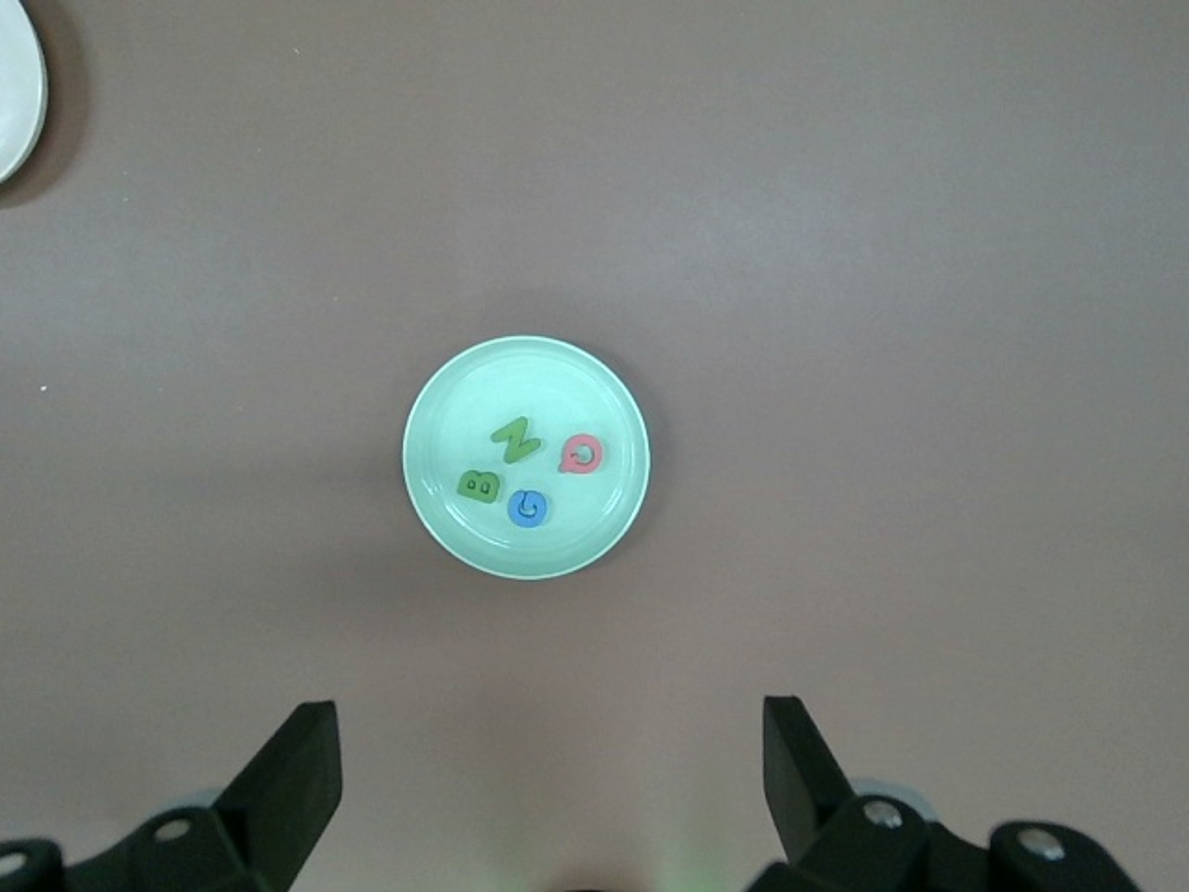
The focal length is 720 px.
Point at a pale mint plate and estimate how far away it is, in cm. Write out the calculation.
Position in the image: (526, 435)
Endpoints: (404, 458), (649, 458)
Size in pixels = 649 − 404 = 245 px
Real size ≈ 19.8 cm
Distance from the camera = focal length × real size / size in pixels = 720 × 19.8 / 245 = 58.2 cm
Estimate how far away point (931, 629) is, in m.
0.61
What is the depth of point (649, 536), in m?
0.61
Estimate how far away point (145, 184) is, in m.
0.58
